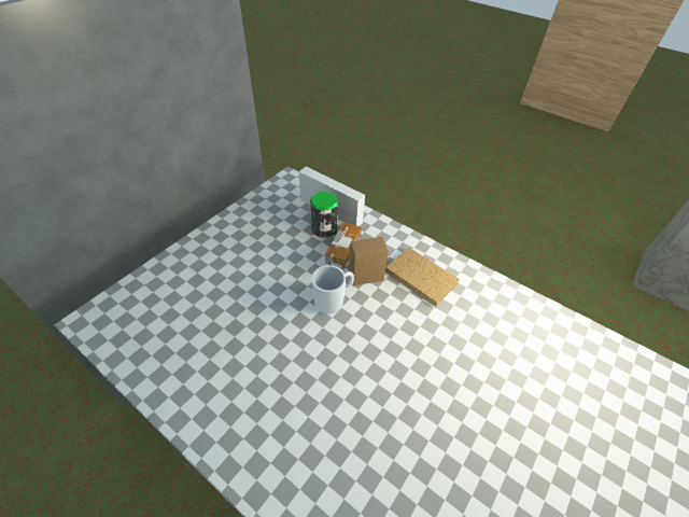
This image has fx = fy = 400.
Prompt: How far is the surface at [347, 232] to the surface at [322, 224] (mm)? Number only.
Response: 70

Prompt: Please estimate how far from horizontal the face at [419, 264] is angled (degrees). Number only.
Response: 0

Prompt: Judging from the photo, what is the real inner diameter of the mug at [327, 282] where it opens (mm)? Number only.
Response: 69

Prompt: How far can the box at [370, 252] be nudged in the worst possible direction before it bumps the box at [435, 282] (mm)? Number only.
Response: 12

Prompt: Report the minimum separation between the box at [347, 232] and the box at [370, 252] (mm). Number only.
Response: 14

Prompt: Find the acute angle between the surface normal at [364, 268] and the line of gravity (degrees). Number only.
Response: 90

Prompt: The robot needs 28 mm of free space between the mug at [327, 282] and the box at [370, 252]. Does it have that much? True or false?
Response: false

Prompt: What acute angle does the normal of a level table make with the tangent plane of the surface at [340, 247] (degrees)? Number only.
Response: 90

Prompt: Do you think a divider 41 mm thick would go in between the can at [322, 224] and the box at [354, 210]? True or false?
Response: false

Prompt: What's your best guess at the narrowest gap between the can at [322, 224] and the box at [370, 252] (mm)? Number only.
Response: 132

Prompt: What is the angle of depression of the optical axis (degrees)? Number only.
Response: 48

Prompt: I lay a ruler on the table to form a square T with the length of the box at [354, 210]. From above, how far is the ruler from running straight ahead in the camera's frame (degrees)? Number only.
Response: 36

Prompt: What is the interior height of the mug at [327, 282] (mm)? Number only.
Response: 88

